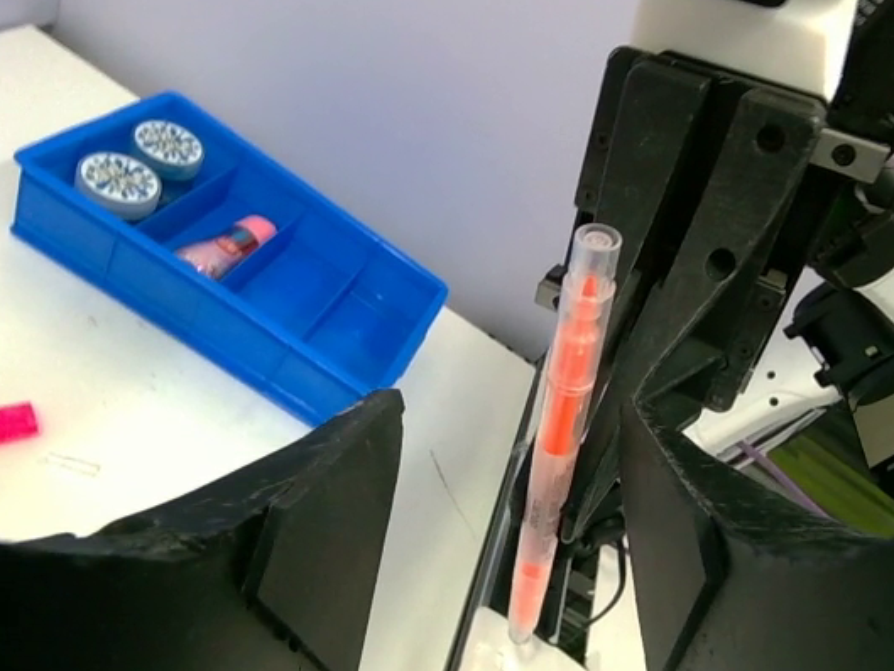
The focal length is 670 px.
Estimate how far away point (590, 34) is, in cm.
67.4
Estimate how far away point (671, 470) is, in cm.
9.7
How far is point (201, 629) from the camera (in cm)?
6.2
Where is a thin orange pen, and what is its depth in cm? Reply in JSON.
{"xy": [587, 294], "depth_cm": 12.2}
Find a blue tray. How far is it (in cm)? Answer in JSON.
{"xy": [320, 320], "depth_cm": 69.8}
